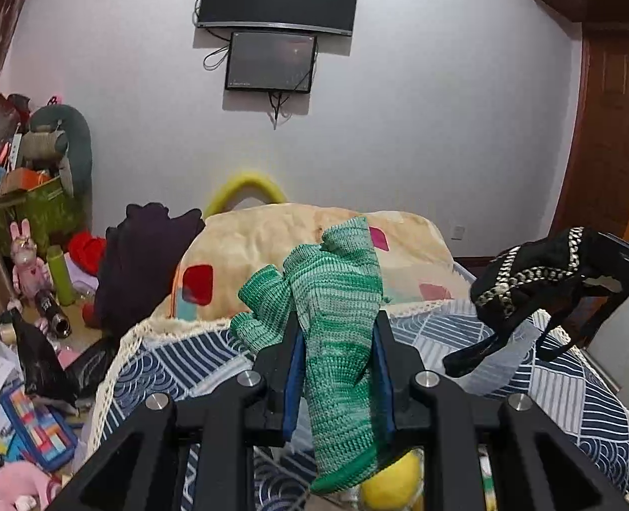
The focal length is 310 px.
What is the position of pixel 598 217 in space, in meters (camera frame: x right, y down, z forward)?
(1.855, -0.232, 1.362)

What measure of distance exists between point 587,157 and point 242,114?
7.292ft

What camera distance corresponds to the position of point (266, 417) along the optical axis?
0.070m

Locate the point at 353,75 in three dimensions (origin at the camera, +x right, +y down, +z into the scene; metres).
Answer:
(0.178, -0.878, 1.310)

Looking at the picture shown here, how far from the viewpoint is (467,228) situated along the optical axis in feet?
6.008

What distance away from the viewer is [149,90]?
3.887 feet

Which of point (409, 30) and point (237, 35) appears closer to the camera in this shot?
point (237, 35)

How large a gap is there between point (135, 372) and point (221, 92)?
135.7 cm

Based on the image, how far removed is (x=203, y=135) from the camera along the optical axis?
4.416 ft

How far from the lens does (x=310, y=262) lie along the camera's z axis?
4.81 inches

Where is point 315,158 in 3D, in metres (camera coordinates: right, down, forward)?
(0.002, -0.484, 1.490)

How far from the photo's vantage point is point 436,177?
163.2cm

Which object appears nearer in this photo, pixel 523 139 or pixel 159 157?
pixel 159 157

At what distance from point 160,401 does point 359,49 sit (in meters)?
1.590

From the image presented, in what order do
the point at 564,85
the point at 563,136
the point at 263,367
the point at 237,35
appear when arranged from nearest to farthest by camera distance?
1. the point at 263,367
2. the point at 237,35
3. the point at 564,85
4. the point at 563,136

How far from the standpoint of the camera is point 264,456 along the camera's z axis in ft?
0.680

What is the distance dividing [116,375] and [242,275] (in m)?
0.383

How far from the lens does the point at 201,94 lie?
125.0 centimetres

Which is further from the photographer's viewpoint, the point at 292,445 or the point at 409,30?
the point at 409,30

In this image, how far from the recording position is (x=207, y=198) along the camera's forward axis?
149.9 centimetres

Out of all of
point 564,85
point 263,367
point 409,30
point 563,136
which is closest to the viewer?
point 263,367

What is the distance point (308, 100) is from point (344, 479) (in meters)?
1.507

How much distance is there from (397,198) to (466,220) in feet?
1.783
